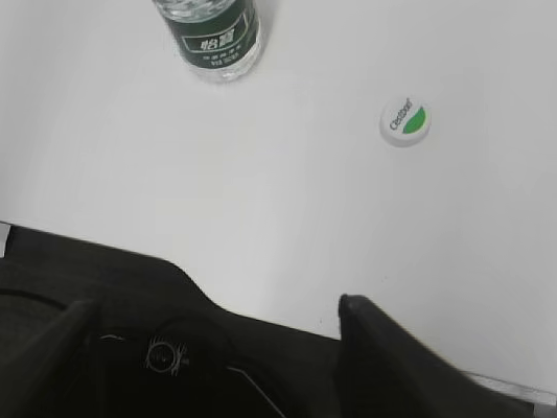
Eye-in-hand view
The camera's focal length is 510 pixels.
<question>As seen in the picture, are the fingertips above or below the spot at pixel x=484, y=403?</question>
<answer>In the picture, the fingertips are above the spot at pixel x=484, y=403.</answer>
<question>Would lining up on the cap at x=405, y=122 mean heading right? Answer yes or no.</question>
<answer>yes</answer>
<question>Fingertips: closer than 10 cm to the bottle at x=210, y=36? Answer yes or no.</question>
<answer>no</answer>
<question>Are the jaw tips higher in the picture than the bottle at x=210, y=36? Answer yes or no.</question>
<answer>No.</answer>
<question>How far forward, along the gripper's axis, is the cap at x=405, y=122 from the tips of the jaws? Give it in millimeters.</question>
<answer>It's 219 mm.</answer>
